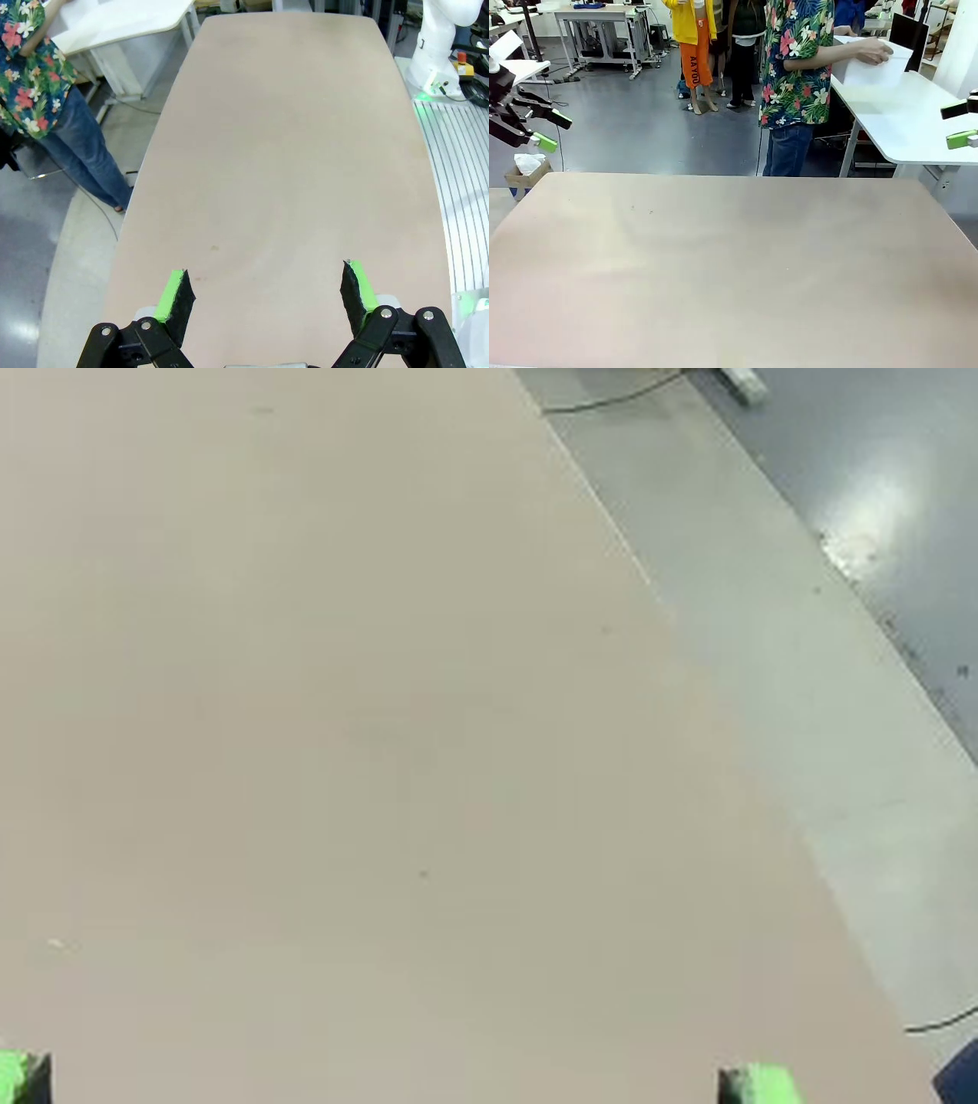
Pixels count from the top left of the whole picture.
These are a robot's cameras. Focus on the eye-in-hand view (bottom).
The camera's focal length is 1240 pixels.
<question>What's the extra depth of the spot at column 883, row 372 beyond the spot at column 600, row 447? Report lengths in meters. Return JSON.</question>
<answer>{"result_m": 0.47}</answer>
<question>distance from camera to the spot at column 801, row 715? Report lengths in meters. Return JSON.</question>
<answer>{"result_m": 2.03}</answer>
<question>distance from camera to the spot at column 110, row 776? Report lengths in meters. Return JSON.</question>
<answer>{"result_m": 0.58}</answer>
<question>Is the spot at column 944, row 390 at less than 2m from the camera? Return JSON.</question>
<answer>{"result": false}</answer>
<question>How far from the camera would you say the spot at column 876, row 814 is? Report lengths in meters. Return JSON.</question>
<answer>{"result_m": 1.94}</answer>
<question>Guess how far the spot at column 408, row 1077 is from the lens. Report lengths in meters. Return JSON.</question>
<answer>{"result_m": 0.52}</answer>
<question>Taking depth into account, what's the distance between the spot at column 944, row 390 and the spot at column 600, row 447? Report lengths in meters. Return JSON.</question>
<answer>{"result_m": 1.10}</answer>
